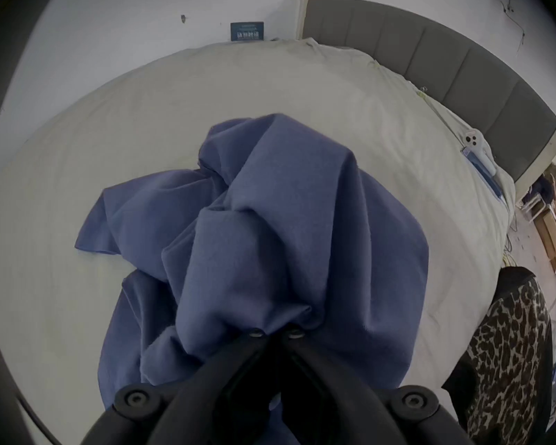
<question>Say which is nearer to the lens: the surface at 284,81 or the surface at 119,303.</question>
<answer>the surface at 119,303</answer>
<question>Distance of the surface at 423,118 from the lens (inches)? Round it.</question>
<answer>13 inches</answer>
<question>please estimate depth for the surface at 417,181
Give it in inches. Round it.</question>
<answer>9 inches</answer>
